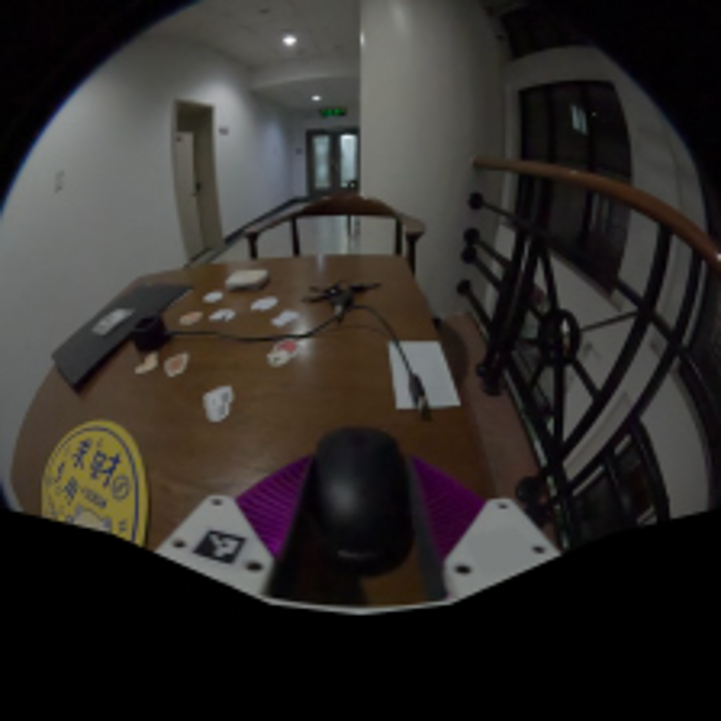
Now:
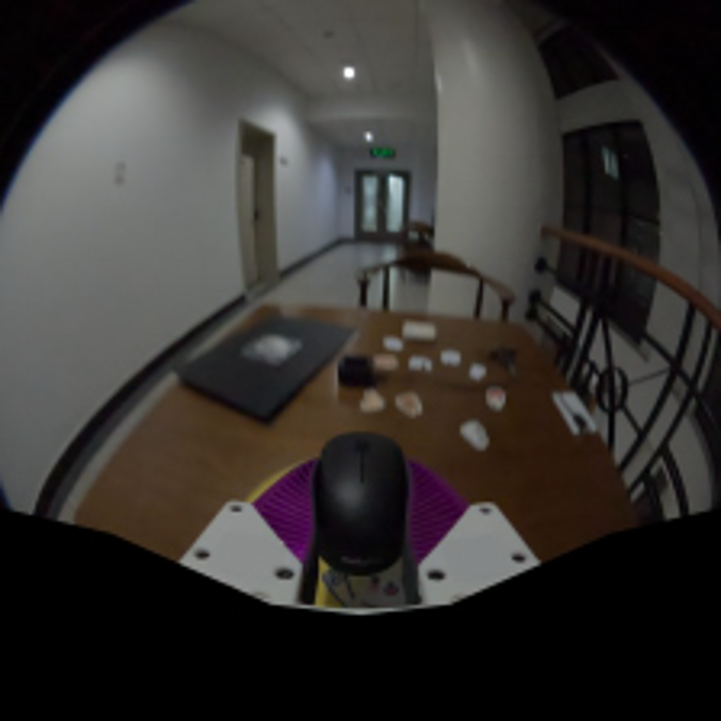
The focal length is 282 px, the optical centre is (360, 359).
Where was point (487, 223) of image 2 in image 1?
[409, 162]
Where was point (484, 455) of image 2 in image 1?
[216, 428]
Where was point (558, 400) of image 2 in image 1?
[394, 354]
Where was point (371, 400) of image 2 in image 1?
[148, 362]
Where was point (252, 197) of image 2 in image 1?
[193, 170]
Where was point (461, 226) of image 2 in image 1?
[383, 169]
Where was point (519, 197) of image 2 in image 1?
[445, 132]
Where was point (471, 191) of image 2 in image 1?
[391, 131]
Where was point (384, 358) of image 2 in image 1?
[190, 315]
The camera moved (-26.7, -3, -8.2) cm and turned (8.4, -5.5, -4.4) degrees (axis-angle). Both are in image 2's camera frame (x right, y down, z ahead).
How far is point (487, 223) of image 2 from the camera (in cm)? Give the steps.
In image 1: (409, 162)
Lens distortion: too large to triangulate
Depth ≈ 127.1 cm
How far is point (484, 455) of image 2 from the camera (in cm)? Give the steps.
In image 1: (216, 428)
Lens distortion: too large to triangulate
Depth ≈ 30.4 cm
